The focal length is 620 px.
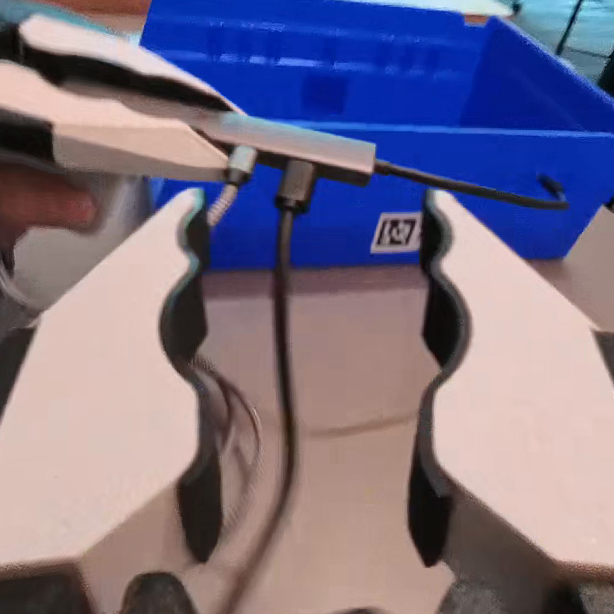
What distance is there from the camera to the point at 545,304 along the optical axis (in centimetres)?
9.6

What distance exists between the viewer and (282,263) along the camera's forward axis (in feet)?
0.691

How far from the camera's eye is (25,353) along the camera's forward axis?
88 mm

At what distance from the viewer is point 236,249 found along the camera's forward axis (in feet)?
1.160

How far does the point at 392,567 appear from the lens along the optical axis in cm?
25.4

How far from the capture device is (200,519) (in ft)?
0.255

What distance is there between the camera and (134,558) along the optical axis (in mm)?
70

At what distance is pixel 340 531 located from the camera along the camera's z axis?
0.859 feet

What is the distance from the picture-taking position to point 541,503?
7.0 cm
